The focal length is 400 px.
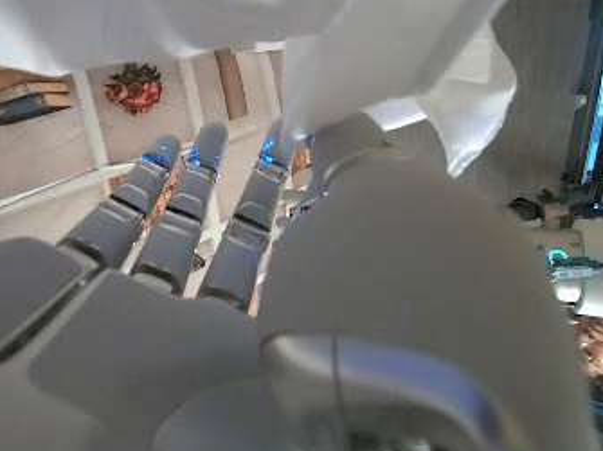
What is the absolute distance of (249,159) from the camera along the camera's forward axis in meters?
0.77

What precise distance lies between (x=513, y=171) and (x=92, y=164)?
166.4 centimetres

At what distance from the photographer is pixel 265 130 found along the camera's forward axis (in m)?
0.79

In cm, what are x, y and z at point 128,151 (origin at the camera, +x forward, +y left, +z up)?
(57.4, 26.6, 10.5)

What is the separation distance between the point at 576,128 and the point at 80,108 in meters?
1.67

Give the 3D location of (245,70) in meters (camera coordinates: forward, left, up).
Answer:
(0.739, 0.109, 0.271)

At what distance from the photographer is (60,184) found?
0.50m

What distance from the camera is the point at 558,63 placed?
155.4 centimetres

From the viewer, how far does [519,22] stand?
1572mm

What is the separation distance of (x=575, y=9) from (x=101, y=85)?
1.59 metres

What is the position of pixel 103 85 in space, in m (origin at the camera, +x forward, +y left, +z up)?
(0.528, 0.285, 0.187)

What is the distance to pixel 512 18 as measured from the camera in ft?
5.18

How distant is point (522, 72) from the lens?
63.72 inches

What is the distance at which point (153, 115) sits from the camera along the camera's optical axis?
0.60 m

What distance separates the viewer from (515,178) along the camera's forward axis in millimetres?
1759
